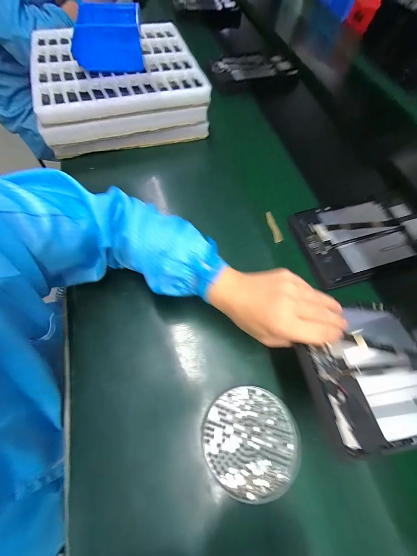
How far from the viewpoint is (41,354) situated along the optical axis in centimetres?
24.4

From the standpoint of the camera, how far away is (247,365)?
33.4 centimetres

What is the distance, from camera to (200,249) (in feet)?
0.908

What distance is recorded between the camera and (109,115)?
1.448ft

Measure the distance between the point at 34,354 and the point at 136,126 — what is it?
0.454 m

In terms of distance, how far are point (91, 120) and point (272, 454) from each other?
2.039 feet

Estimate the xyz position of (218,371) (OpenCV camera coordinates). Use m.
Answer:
(0.015, 0.134, 0.328)

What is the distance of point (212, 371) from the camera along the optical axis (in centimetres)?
32.6

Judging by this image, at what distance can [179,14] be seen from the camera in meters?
0.789

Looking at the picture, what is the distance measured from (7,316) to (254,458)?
302 mm

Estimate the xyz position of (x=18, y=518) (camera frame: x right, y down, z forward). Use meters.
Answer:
(-0.177, 0.224, 0.212)

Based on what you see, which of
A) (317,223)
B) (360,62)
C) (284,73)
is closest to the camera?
(317,223)

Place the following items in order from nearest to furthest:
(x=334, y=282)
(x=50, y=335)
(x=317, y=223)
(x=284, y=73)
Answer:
(x=50, y=335) → (x=334, y=282) → (x=317, y=223) → (x=284, y=73)

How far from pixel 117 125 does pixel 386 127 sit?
911mm

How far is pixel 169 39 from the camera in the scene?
54.7 cm

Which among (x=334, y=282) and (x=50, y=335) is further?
(x=334, y=282)

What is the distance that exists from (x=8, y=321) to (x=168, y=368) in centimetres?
19.7

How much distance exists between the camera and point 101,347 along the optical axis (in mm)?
335

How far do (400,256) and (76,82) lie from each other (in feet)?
2.248

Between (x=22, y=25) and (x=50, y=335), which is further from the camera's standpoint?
(x=22, y=25)

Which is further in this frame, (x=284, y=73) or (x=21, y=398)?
(x=284, y=73)

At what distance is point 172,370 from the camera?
1.068 feet

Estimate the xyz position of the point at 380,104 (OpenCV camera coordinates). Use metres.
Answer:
(0.591, -0.594, 0.782)
